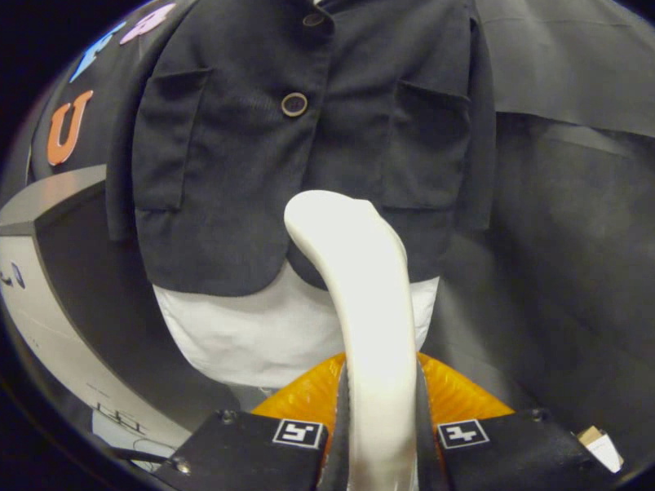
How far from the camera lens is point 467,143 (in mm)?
221

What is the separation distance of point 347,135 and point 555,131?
1.361 ft

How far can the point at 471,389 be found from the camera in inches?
3.24

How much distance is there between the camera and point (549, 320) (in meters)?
0.39

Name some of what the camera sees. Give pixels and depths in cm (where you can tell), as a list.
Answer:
- cream-white garment steamer (365,303): 12.0 cm
- white dress form (258,332)
- black buttoned jacket (299,132): 20.2 cm

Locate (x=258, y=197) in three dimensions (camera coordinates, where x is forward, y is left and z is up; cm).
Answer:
(22.1, 6.1, 4.7)

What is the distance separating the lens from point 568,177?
11.75 inches

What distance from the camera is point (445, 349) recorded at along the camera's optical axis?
0.73 m

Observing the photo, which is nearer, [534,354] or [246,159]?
[246,159]

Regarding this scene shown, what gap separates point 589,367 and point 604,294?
0.673 feet

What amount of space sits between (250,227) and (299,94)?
137 millimetres

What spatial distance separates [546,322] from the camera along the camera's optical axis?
40.1 centimetres

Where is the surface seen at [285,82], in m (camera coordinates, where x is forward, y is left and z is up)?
(0.179, 0.046, 0.156)

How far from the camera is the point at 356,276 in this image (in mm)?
127

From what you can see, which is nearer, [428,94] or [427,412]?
[427,412]

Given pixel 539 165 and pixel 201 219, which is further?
pixel 539 165

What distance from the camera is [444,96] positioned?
0.19 meters

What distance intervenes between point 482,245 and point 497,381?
478 millimetres
